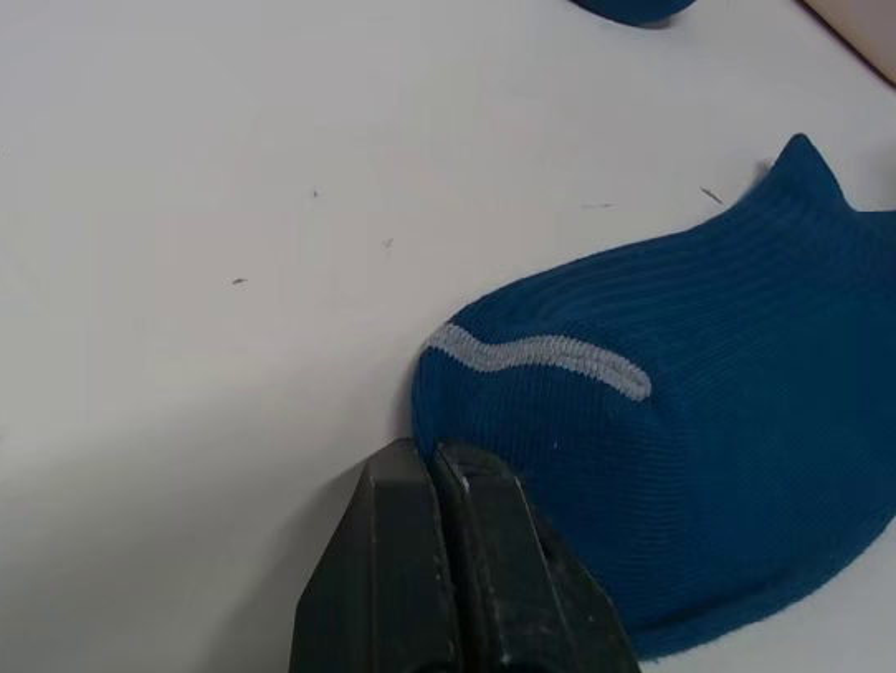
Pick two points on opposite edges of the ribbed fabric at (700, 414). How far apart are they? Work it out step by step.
Actual span ≈ 7.1 cm
Edge pixels: (616, 249), (796, 599)
Span in pixels = √((796 - 616)² + (599 - 249)²) = 394 px
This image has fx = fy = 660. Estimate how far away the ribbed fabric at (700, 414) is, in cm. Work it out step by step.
Distance = focal length × actual span / span in pixels = 660 × 7.1 / 394 = 11.9 cm
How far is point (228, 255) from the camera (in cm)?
11.3
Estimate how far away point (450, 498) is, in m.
0.08
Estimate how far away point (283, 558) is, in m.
0.09
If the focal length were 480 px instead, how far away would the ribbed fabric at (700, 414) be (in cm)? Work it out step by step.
Distance = focal length × actual span / span in pixels = 480 × 7.1 / 394 = 8.6 cm
